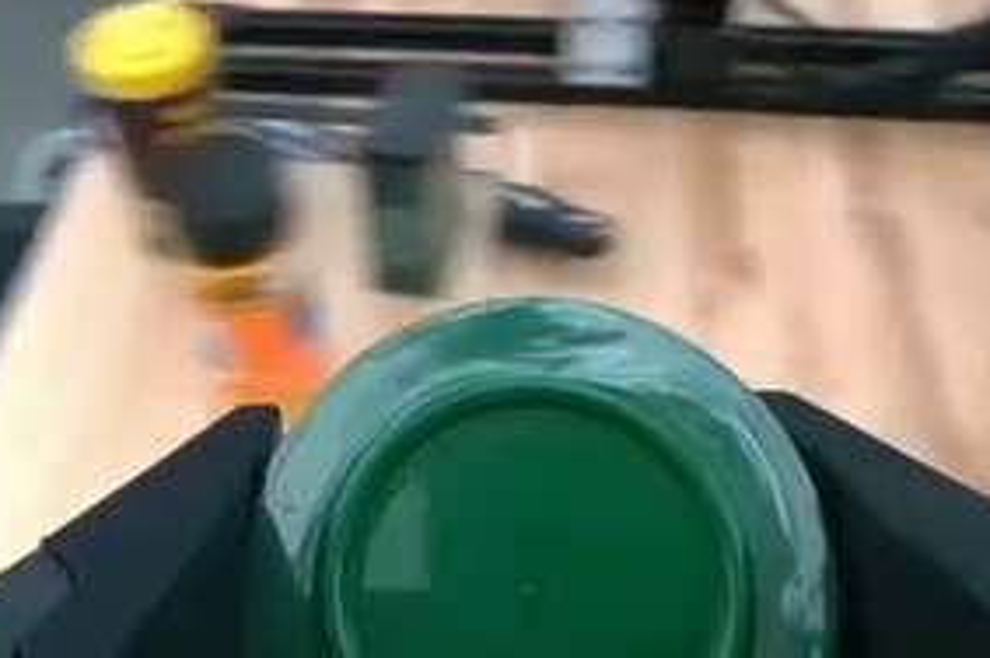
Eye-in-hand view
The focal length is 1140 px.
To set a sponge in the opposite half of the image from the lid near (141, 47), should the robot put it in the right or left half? Right
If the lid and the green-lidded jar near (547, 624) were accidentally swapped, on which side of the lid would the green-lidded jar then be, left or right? Left
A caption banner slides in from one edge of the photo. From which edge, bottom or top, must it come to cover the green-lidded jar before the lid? Bottom
